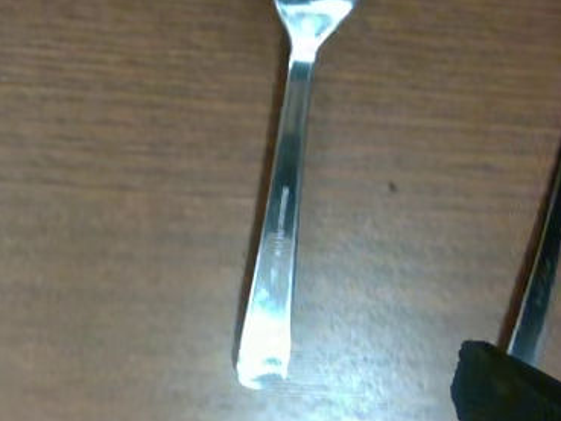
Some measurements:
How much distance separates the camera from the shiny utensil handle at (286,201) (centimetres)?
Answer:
16.8
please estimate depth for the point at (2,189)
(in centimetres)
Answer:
15.4
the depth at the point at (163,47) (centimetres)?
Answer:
14.8
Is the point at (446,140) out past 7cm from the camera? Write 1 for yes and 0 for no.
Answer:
1
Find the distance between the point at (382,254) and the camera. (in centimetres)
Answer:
17.9
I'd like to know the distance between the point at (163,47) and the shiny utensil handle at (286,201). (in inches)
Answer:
2.5
